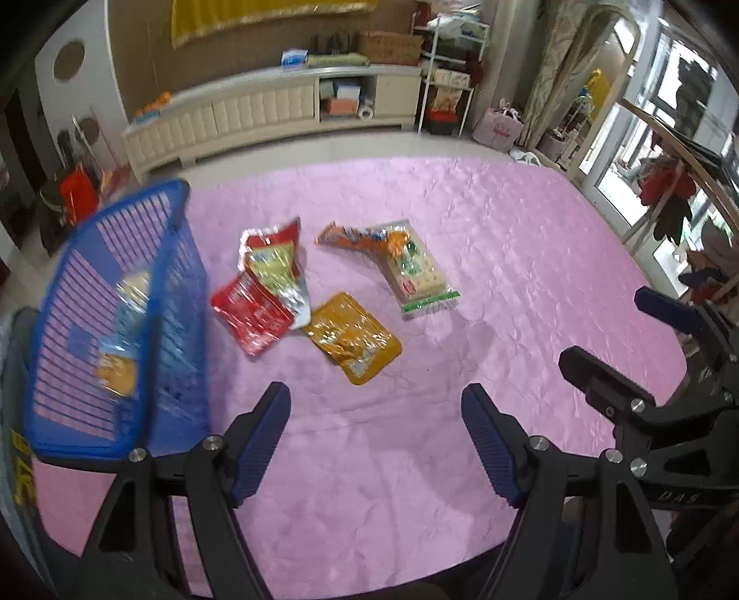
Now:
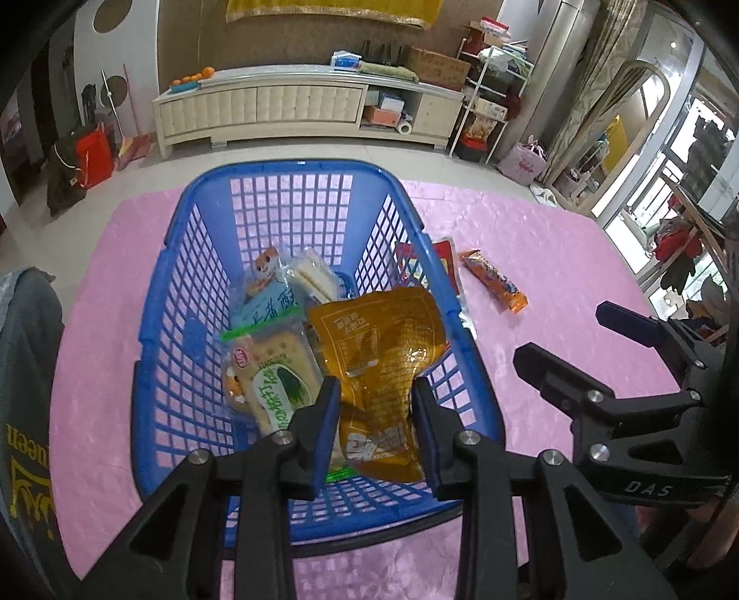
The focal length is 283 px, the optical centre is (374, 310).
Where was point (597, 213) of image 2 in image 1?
[586, 169]
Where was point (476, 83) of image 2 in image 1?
[430, 55]
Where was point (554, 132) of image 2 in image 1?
[527, 92]
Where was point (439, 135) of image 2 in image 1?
[404, 113]
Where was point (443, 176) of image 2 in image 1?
[409, 154]
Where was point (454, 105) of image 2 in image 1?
[413, 82]
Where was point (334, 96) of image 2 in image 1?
[287, 96]
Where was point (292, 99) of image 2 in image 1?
[247, 108]
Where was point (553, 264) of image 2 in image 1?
[468, 222]
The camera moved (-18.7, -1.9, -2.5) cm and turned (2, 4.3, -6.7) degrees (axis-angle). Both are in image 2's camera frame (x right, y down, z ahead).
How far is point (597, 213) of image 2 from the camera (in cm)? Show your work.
In image 1: (586, 169)
Lens distortion: too large to triangulate
Depth ≈ 140.2 cm
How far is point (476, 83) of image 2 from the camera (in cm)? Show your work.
In image 1: (430, 55)
Lens distortion: too large to triangulate
Depth ≈ 109.2 cm
